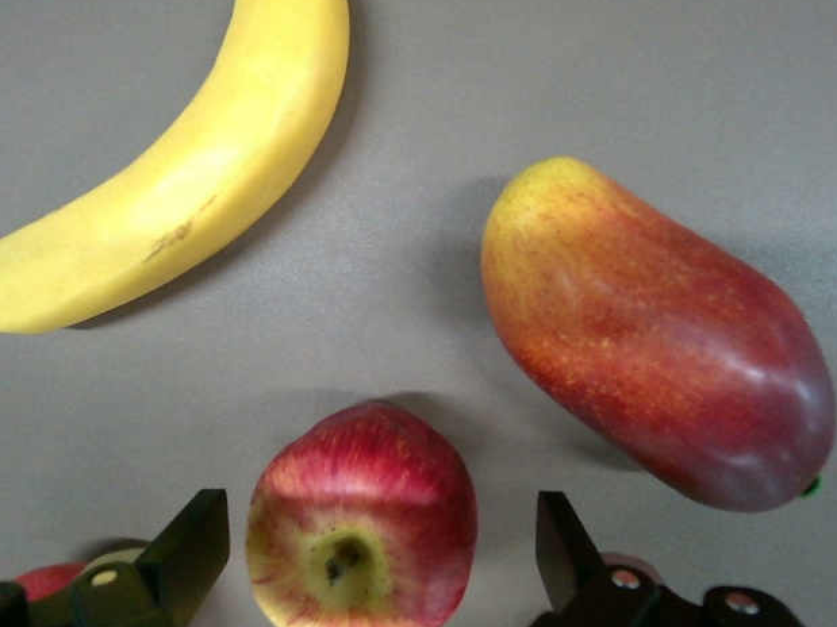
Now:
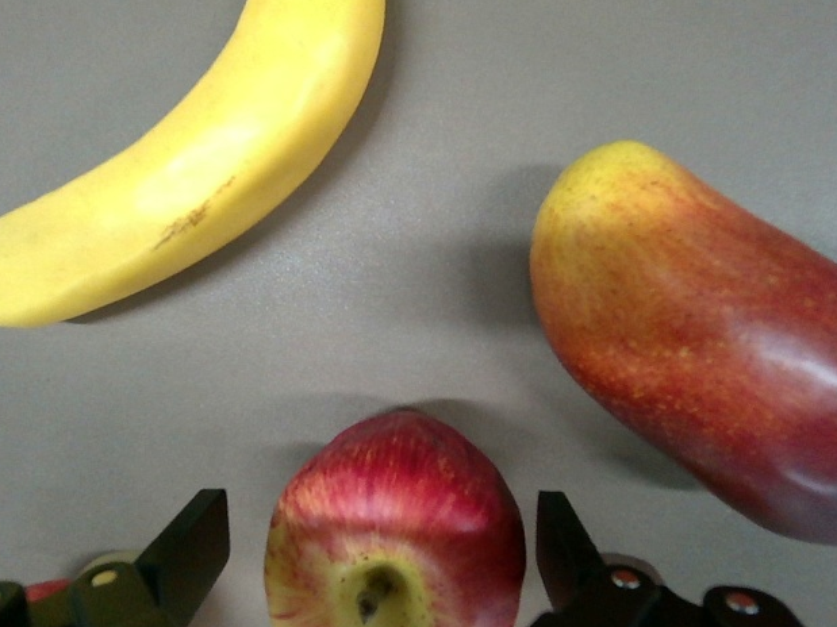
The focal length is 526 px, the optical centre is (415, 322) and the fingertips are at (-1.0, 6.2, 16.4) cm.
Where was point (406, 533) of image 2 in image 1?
[366, 505]
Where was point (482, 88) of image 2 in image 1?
[440, 109]
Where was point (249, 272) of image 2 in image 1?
[234, 279]
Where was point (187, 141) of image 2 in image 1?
[173, 165]
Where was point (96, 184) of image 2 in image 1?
[94, 204]
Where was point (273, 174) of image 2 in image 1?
[251, 193]
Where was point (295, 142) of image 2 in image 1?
[269, 164]
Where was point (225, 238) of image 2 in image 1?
[210, 250]
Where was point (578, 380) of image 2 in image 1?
[524, 370]
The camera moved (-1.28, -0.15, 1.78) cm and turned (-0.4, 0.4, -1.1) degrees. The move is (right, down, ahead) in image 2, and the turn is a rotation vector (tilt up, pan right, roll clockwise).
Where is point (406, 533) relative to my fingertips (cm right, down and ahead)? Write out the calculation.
Match in image 1: (366, 505)
Lens distortion: small
With the camera's turn undone = (366, 505) rotated by (0.4, -0.4, 1.1) degrees = (359, 500)
Disparity in x = 359 − 406 = -47 px
Pixels from centre = 359 − 415 = -56 px
Depth = (focal length × move right − pixels from centre × move ahead) / disparity = (526 × (-1.28) − (-56) × 1.78) / (-47) = (-673.28 − (-99.68)) / (-47) = -573.6 / (-47) = 12.2 cm
Right of the camera = (x − centre x) × depth / focal length = (406 − 415) × 12.2 / 526 = -0.2 cm
Down from the camera = (y − centre y) × depth / focal length = (533 − 322) × 12.2 / 526 = 4.9 cm
Offset = (right, down, depth) − fingertips = (-0.2, 4.9, 12.2) − (-1.0, 6.2, 16.4) = (0.8, -1.3, -4.2) cm
If I closed now, would that point be between the fingertips? maybe
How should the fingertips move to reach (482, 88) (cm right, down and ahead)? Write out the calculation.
Match in image 1: (440, 109)
Lens distortion: small
With the camera's turn undone = (440, 109) rotated by (0.4, -0.4, 1.1) degrees = (441, 105)
Disparity in x = 441 − 482 = -41 px
Pixels from centre = 441 − 415 = 26 px
Depth = (focal length × move right − pixels from centre × move ahead) / disparity = (526 × (-1.28) − 26 × 1.78) / (-41) = (-673.28 − 46.28) / (-41) = -719.56 / (-41) = 17.6 cm
Right of the camera = (x − centre x) × depth / focal length = (482 − 415) × 17.6 / 526 = 2.2 cm
Down from the camera = (y − centre y) × depth / focal length = (88 − 322) × 17.6 / 526 = -7.8 cm
Offset = (right, down, depth) − fingertips = (2.2, -7.8, 17.6) − (-1.0, 6.2, 16.4) = (3.2, -14.0, 1.2) cm
If I closed now, would that point be between the fingertips? no
